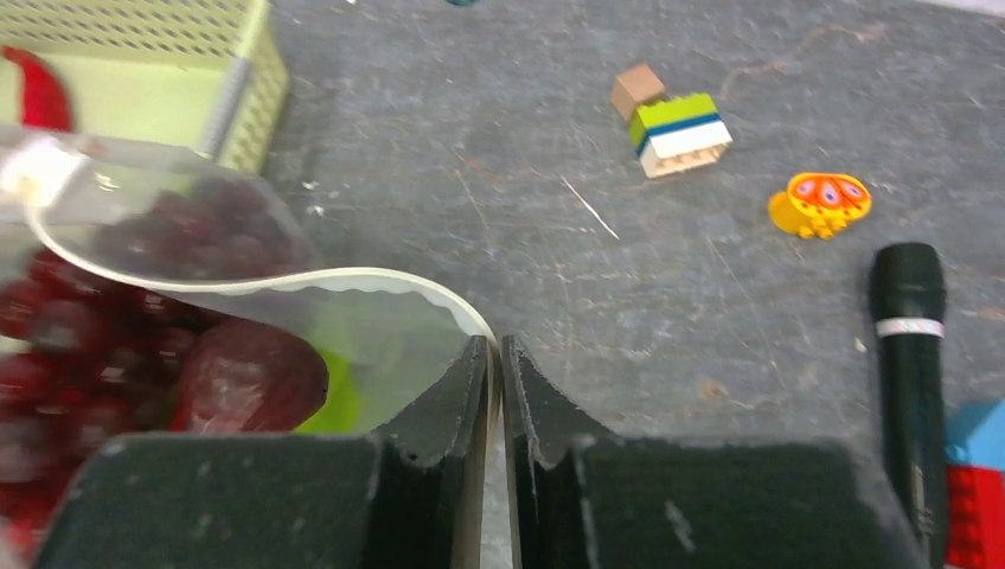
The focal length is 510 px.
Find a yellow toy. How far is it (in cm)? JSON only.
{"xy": [825, 200], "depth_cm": 39.1}
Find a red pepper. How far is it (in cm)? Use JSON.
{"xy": [43, 95], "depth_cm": 41.4}
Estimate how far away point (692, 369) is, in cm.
37.8
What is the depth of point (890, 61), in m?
0.479
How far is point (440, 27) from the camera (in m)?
0.478
